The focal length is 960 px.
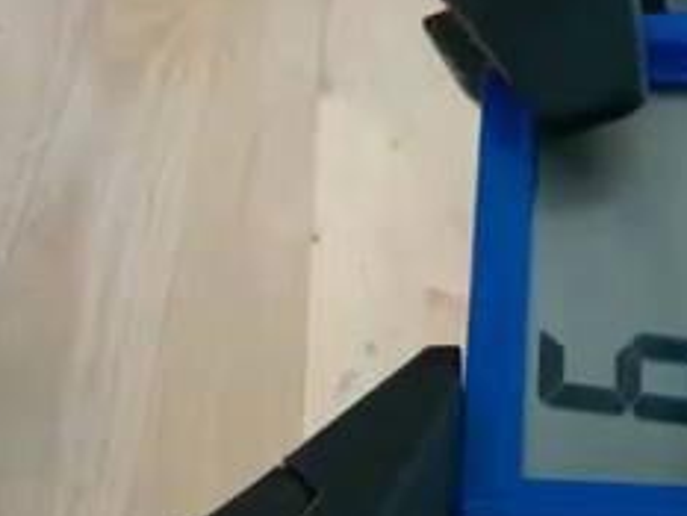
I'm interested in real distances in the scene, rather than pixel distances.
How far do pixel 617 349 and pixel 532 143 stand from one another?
2.5 cm

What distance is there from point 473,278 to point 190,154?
0.934ft

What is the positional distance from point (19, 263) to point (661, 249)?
24.3 centimetres

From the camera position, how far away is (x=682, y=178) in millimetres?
102

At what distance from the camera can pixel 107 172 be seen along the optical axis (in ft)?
1.137

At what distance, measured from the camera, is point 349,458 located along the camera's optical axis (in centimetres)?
7.7

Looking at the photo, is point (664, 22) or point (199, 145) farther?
point (199, 145)

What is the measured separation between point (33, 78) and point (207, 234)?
8.6cm

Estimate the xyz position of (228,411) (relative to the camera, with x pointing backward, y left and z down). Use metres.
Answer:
(-0.300, 0.033, 0.046)

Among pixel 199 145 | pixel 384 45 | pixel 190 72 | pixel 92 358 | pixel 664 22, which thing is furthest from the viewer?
pixel 384 45

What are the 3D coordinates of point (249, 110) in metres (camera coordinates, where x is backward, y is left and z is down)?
(-0.405, 0.037, -0.061)

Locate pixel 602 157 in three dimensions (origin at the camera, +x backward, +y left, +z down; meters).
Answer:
(-0.104, -0.029, -0.011)

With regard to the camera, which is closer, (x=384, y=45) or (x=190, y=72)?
(x=190, y=72)

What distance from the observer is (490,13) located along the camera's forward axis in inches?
3.81

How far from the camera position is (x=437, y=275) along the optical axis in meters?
0.386

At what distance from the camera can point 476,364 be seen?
0.098m

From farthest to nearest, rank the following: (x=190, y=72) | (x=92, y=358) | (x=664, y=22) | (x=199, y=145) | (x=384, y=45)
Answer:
(x=384, y=45) > (x=190, y=72) > (x=199, y=145) > (x=92, y=358) > (x=664, y=22)

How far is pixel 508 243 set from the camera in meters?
0.101

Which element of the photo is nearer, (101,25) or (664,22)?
(664,22)

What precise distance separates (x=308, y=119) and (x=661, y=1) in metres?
0.260

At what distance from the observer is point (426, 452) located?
80mm

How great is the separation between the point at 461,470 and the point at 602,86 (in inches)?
1.67

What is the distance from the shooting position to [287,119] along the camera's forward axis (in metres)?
0.413
